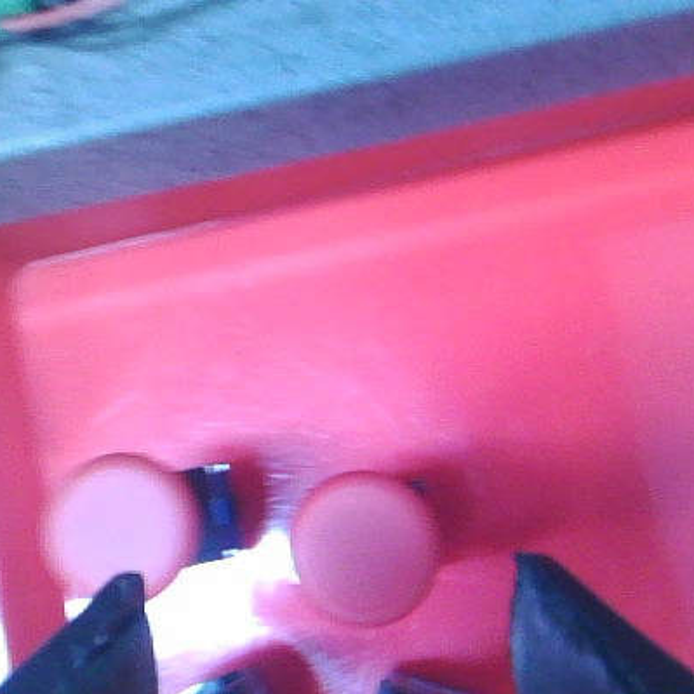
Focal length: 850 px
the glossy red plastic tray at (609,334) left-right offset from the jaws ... 0.091 m to the right
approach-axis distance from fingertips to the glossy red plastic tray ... 0.178 m
